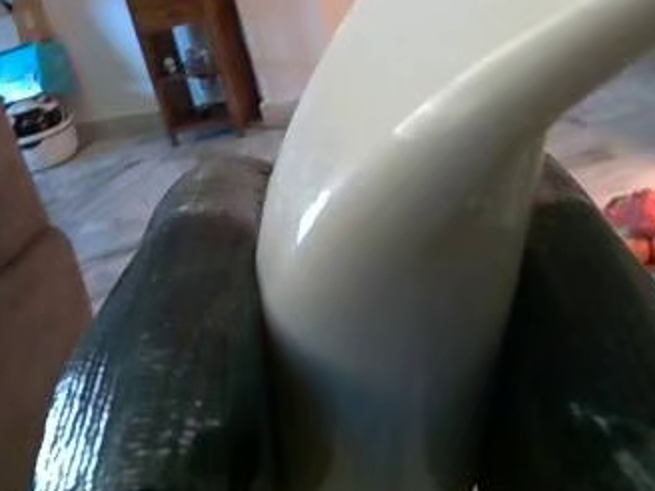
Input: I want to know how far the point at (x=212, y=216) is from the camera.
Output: 0.071 meters.
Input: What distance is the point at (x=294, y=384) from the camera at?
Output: 0.066 meters.
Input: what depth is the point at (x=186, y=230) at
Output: 0.070 meters.
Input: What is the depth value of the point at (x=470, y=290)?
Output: 0.060 meters.
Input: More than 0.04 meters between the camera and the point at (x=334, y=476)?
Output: Yes.
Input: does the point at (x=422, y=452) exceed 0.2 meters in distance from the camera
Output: No.
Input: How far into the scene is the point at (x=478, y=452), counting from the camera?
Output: 0.074 meters.
